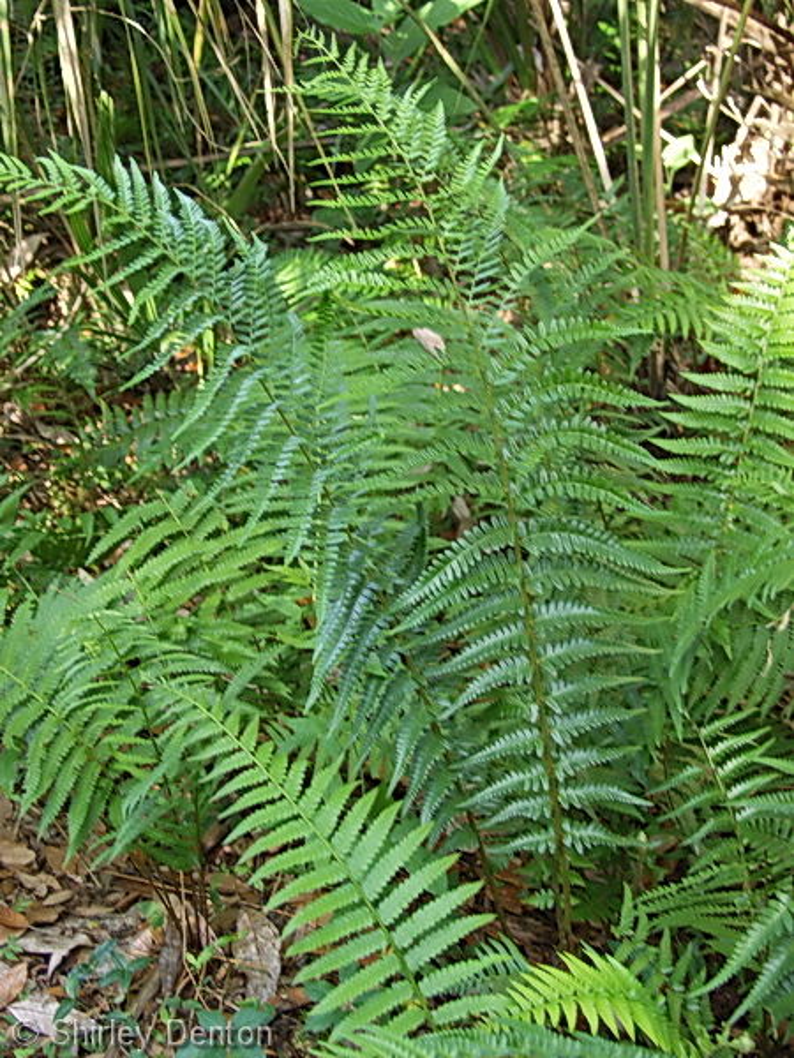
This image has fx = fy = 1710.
Edge to edge, the dead brown leaf located at 258,954 spans 0.04 m.
The dead brown leaf located at 258,954 has a depth from the camera of 1.58 m.
